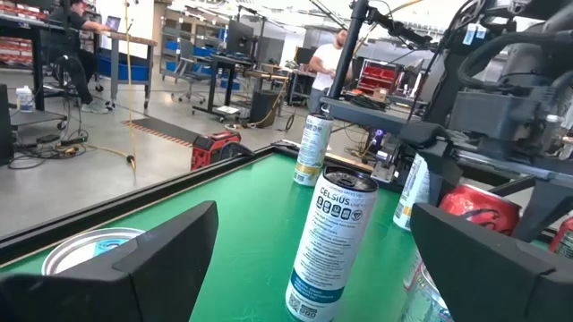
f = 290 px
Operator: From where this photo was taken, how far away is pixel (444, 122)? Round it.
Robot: 23 inches.
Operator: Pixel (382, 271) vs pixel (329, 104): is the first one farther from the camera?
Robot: No.
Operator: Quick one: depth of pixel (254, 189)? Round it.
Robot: 22 inches.
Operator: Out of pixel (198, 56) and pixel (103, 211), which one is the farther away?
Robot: Pixel (198, 56).
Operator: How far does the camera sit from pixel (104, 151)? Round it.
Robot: 89 inches.
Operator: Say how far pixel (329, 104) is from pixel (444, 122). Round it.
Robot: 22 inches.
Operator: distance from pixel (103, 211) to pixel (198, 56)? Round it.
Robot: 150 inches.
